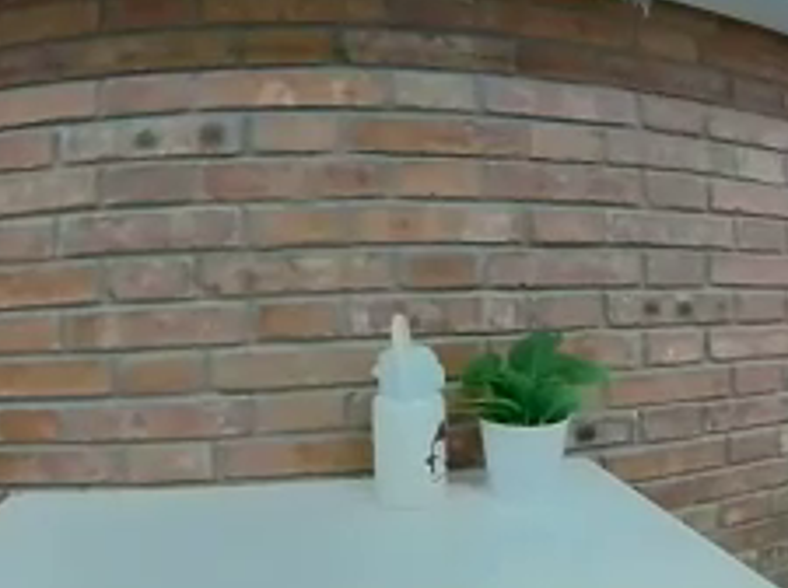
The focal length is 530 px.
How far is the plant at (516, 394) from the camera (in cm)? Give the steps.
Real size ≈ 11.5 cm
Endpoints: (493, 421), (559, 348)
Apparent size = √((559 − 493)² + (421 − 348)²) = 98 px
Depth = focal length × real size ÷ apparent size = 530 × 11.5 ÷ 98 = 62.2 cm
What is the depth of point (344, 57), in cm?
63.5
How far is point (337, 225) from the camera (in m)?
0.661
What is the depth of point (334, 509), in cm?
60.6
